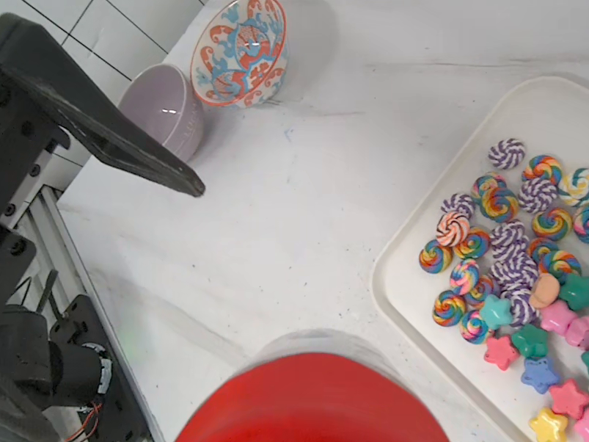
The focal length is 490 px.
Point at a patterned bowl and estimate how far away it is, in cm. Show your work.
Location: (241, 48)
Edge pixels: (194, 50), (286, 50)
Apparent span = 286 - 194 = 92 px
True span ≈ 10.4 cm
Distance from the camera = focal length * true span / apparent span = 490 * 10.4 / 92 = 55.4 cm
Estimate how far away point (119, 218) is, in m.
0.622
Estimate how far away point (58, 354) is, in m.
0.506
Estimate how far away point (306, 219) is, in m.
0.480
